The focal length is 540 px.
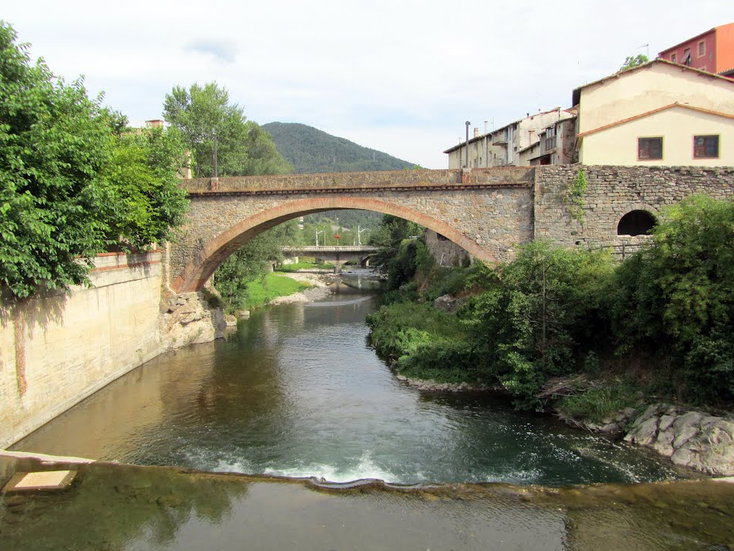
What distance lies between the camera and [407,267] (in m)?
36.6

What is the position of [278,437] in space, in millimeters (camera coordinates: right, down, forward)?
(-1925, 3515, 11754)

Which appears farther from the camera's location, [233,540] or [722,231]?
[722,231]

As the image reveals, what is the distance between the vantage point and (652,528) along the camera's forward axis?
7764 mm

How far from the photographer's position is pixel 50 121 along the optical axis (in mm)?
11289

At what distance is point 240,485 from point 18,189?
7.17 metres

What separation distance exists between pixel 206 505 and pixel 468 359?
8981mm

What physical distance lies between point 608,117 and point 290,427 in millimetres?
16109

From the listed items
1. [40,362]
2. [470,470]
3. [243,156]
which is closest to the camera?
[470,470]

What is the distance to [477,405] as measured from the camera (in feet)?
44.9

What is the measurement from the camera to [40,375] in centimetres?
1205

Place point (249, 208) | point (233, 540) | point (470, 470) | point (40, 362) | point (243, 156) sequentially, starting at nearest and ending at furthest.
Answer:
point (233, 540)
point (470, 470)
point (40, 362)
point (249, 208)
point (243, 156)

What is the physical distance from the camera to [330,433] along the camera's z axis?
12.1m

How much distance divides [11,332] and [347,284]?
39692 mm

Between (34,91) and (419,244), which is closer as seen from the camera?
(34,91)

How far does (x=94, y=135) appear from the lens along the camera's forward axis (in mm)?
11800

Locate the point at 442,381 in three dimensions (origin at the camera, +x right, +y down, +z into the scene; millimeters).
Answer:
(2098, 2955, 15204)

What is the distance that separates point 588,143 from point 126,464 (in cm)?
1637

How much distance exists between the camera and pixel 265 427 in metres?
12.4

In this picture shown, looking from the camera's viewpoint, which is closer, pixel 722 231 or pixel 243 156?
pixel 722 231

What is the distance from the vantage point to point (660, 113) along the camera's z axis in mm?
17629

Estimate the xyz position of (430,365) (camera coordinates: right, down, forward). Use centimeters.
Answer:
(189, 266, 1615)

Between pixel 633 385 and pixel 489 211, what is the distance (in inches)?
319
